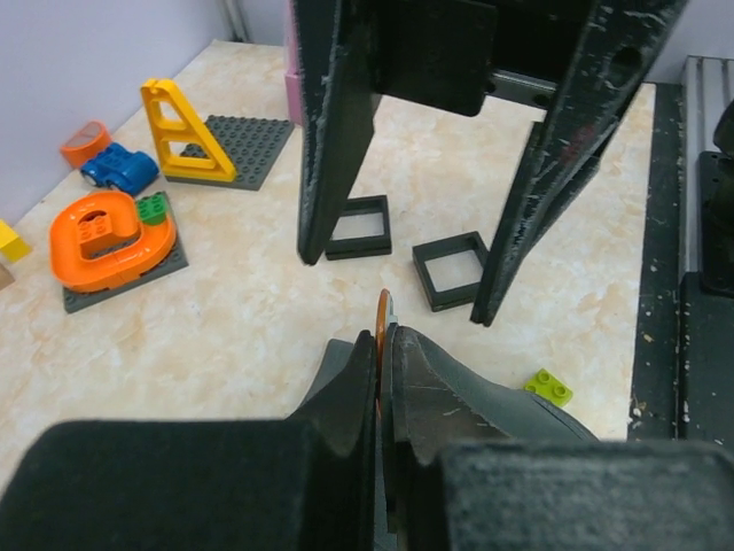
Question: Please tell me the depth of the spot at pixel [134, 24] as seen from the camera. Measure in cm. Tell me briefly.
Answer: That's 72.6 cm.

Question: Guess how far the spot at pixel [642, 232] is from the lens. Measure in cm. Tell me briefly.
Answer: Approximately 49.0 cm.

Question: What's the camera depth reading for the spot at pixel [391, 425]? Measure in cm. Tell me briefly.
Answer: Somewhere near 8.4 cm.

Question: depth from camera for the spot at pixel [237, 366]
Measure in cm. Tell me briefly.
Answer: It's roughly 45.6 cm from the lens.

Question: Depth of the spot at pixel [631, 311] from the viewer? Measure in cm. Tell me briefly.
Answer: It's about 43.6 cm away.

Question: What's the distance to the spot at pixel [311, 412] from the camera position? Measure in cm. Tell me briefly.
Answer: I'd say 8.8 cm.

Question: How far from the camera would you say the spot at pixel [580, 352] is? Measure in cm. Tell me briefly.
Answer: 41.9 cm from the camera.

